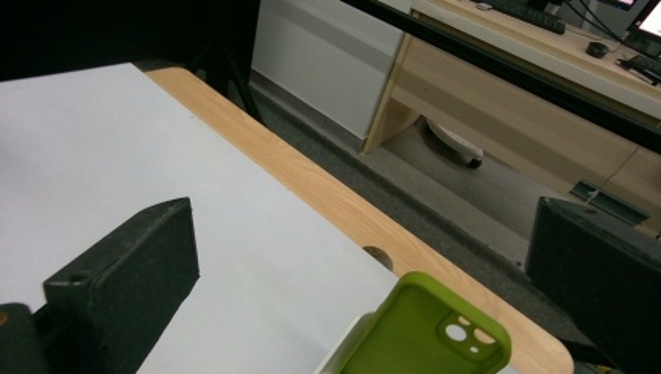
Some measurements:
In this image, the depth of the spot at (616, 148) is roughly 1.06 m.
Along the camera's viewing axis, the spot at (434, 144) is 1.96 m out.
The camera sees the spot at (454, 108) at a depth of 1.35 m.
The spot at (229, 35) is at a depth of 1.42 m.
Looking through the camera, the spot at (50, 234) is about 0.33 m away.
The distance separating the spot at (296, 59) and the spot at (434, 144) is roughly 0.90 m.
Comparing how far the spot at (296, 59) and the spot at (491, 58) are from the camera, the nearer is the spot at (491, 58).
